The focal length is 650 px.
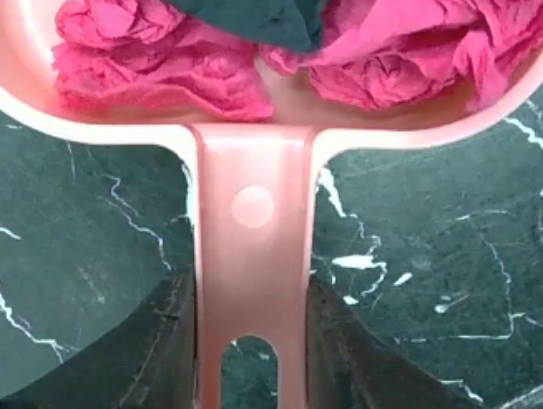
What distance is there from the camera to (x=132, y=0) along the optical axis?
0.144 metres

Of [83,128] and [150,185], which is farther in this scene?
[150,185]

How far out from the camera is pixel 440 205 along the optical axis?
200 millimetres

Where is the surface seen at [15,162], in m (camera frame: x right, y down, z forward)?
(-0.076, -0.013, 0.192)

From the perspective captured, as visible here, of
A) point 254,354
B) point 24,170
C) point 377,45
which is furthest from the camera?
point 254,354

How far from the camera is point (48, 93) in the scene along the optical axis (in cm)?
15.6

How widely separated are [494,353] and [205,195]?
13.1 centimetres

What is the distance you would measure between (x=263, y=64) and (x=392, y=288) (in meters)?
0.088

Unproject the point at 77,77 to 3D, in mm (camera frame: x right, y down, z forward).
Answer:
(-46, -30, 153)

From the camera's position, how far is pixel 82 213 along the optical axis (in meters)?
0.198

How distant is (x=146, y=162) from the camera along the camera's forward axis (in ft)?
0.634

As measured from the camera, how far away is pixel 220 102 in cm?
15.3

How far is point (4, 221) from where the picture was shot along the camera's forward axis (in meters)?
0.199

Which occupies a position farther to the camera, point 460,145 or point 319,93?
point 460,145

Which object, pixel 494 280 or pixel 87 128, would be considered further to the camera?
pixel 494 280

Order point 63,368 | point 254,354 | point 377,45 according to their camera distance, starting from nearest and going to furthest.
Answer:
point 63,368 → point 377,45 → point 254,354

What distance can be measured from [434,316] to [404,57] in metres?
0.107

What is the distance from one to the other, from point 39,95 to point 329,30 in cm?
6.8

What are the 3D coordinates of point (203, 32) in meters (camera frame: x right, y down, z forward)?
(-0.016, -0.040, 0.151)

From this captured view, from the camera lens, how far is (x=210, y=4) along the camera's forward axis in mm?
136

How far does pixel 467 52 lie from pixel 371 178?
0.239 feet

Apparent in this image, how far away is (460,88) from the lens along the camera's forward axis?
0.145m

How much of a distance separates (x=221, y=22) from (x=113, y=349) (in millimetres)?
74
